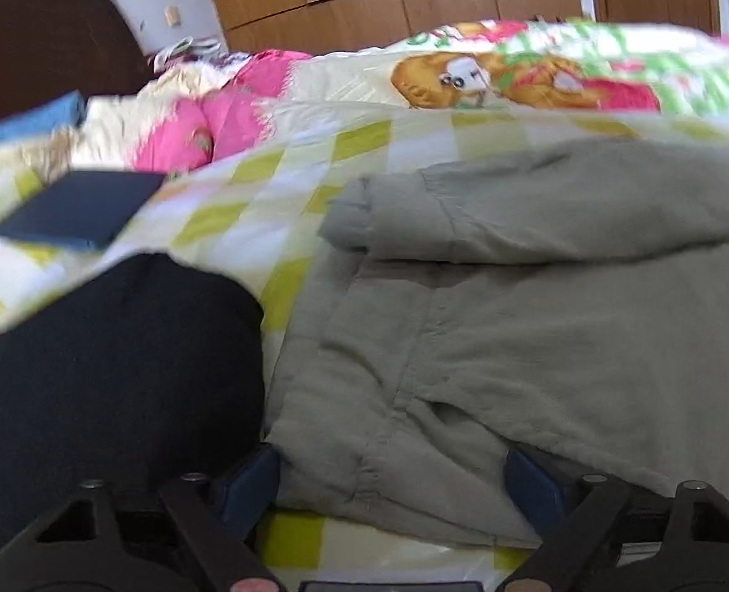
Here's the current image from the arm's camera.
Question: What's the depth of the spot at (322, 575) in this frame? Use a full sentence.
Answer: The image puts the spot at (322, 575) at a depth of 12.5 cm.

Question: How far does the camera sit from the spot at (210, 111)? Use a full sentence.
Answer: The spot at (210, 111) has a depth from the camera of 65.0 cm.

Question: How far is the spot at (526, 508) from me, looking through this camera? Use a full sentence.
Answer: The camera sees the spot at (526, 508) at a depth of 11.4 cm.

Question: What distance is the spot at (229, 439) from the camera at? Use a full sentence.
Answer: The camera sees the spot at (229, 439) at a depth of 15.1 cm.

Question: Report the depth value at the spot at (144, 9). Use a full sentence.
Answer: Seen from the camera, the spot at (144, 9) lies at a depth of 127.3 cm.

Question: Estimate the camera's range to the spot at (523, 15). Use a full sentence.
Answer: The distance from the camera to the spot at (523, 15) is 176.5 cm.

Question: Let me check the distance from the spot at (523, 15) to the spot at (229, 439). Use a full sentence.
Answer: In the real scene, the spot at (523, 15) and the spot at (229, 439) are separated by 223.4 cm, point to point.

